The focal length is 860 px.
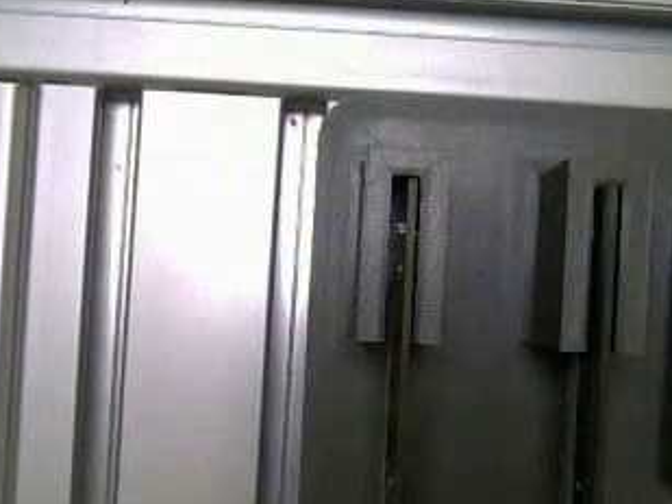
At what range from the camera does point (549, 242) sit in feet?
0.534

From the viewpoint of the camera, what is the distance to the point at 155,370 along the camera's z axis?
0.180 metres

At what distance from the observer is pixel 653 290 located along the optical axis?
170 millimetres

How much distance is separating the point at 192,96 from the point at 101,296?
0.047 metres

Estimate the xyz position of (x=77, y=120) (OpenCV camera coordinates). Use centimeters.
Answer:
(-5.5, -2.8, 18.3)

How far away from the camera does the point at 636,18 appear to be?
18.7 centimetres

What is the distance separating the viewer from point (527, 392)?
0.560 feet

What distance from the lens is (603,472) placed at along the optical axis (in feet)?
0.554

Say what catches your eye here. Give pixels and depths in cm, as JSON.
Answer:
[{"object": "grey holder", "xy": [490, 452], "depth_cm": 17.0}, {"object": "ram", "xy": [396, 385], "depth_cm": 16.6}]

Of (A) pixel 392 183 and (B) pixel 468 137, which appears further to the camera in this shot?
(B) pixel 468 137

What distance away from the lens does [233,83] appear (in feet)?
0.602

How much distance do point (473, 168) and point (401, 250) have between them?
31mm

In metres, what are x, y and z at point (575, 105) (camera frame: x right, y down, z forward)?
(0.050, -0.030, 0.181)

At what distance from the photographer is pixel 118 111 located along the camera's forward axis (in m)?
0.186

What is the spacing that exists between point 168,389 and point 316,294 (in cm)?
3.8

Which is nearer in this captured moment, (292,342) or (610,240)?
(610,240)

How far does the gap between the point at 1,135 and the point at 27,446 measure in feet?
0.219
